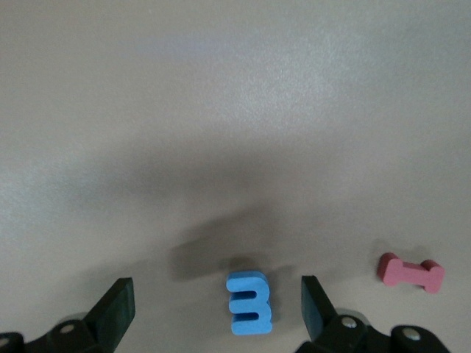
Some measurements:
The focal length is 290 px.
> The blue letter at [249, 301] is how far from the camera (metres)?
The blue letter at [249, 301] sits 0.164 m from the camera.
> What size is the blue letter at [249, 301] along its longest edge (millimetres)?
The longest side of the blue letter at [249, 301] is approximately 38 mm.
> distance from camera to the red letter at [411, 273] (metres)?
The camera is separated from the red letter at [411, 273] by 0.158 m.
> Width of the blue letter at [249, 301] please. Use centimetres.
Side to side, the width of the blue letter at [249, 301] is about 2.3 cm.
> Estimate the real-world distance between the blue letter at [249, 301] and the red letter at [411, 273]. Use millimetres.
Straight-line distance, the blue letter at [249, 301] to the red letter at [411, 273]: 92 mm.
